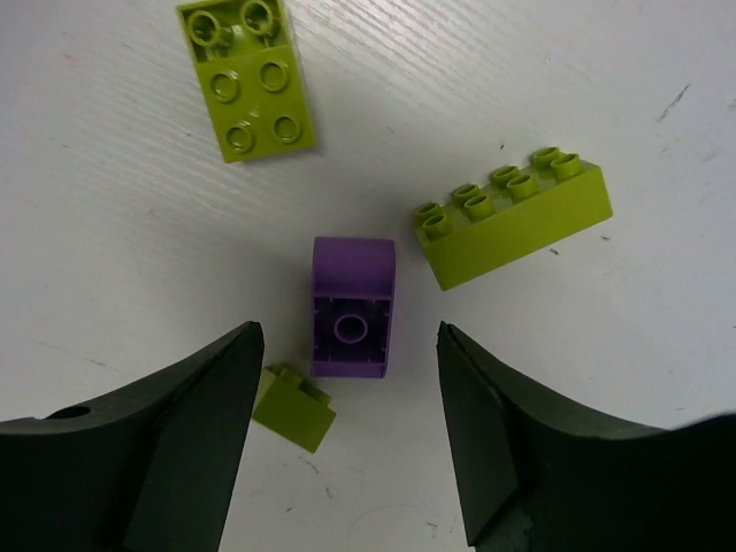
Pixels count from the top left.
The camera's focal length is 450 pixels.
If you stood in front of the camera facing into its lens, which hand would be on the side of the flat yellow-green brick at [247, 81]: right or left?
right
Dragging the long yellow-green brick at [514, 225] to the left in the image: away from the centre or toward the centre?
toward the centre
If the flat yellow-green brick at [247, 81] had to be moved to sit on the centre marker, should it go right or left?
right
Compared with the loose purple brick at [352, 307], does the flat yellow-green brick at [247, 81] have more room between it and the photo's bottom edge?
yes
From the camera's viewpoint, on which side of the long yellow-green brick at [514, 225] is the loose purple brick at [352, 307] not located: left or right?
right
